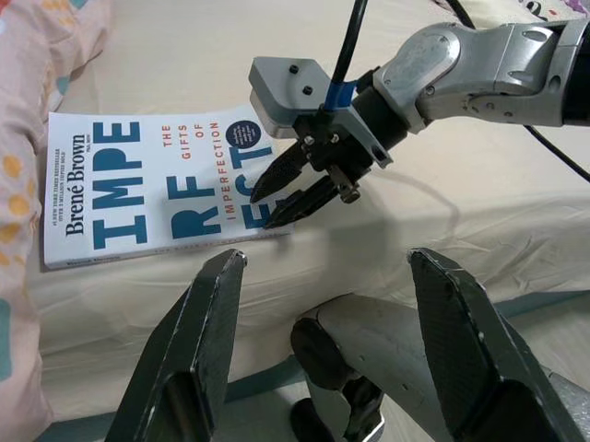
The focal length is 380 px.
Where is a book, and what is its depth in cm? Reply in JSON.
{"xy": [142, 184], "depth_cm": 31.3}
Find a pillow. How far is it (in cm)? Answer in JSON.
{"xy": [50, 37], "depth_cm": 35.6}
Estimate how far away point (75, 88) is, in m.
0.401
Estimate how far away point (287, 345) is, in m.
0.448
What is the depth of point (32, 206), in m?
0.261
